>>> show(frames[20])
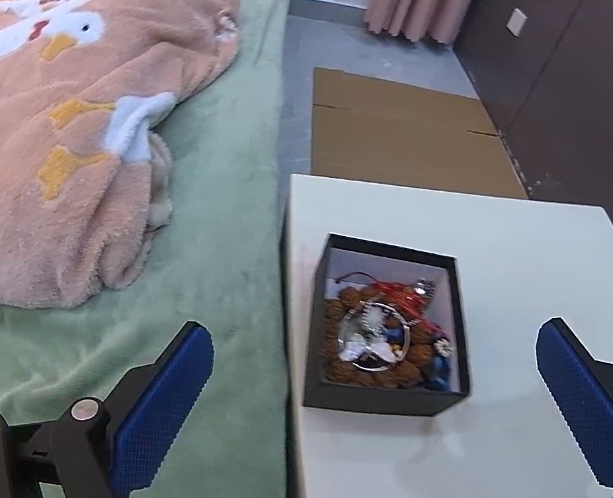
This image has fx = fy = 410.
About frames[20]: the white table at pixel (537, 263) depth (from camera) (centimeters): 39.9
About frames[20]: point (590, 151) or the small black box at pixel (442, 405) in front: small black box at pixel (442, 405)
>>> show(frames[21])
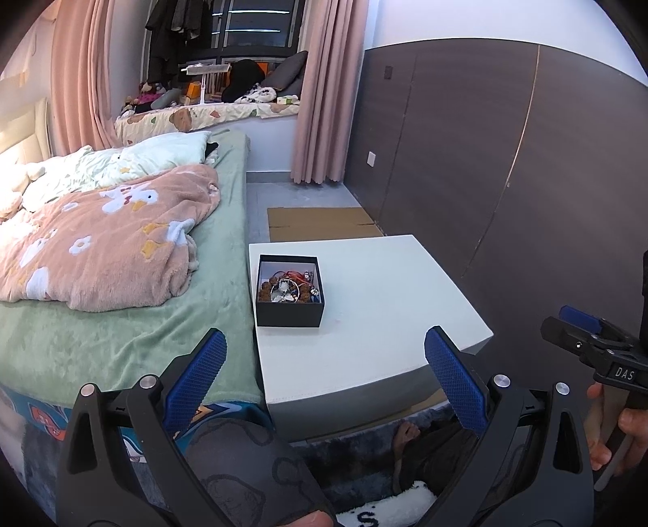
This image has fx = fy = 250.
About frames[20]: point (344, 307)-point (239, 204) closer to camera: point (344, 307)
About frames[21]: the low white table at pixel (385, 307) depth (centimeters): 46.2
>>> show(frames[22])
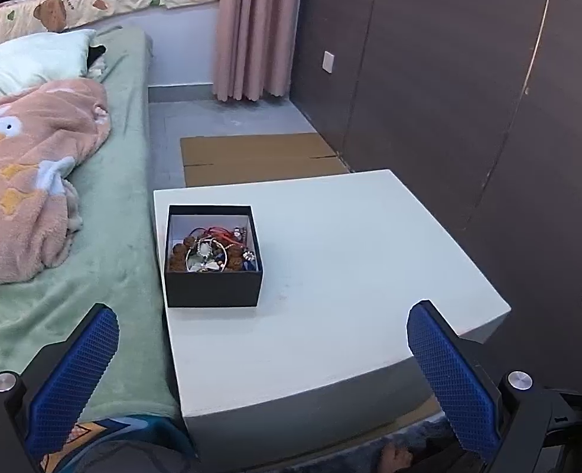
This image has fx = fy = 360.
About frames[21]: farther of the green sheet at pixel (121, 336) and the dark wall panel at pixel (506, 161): dark wall panel
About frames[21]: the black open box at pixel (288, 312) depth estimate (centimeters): 37.7
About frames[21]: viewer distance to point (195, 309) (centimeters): 39.3
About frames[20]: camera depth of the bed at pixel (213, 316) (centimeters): 31.6
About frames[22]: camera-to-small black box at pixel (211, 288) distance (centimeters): 38.6
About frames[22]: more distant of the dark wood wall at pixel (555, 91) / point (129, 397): dark wood wall at pixel (555, 91)
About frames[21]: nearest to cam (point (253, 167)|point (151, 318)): point (151, 318)
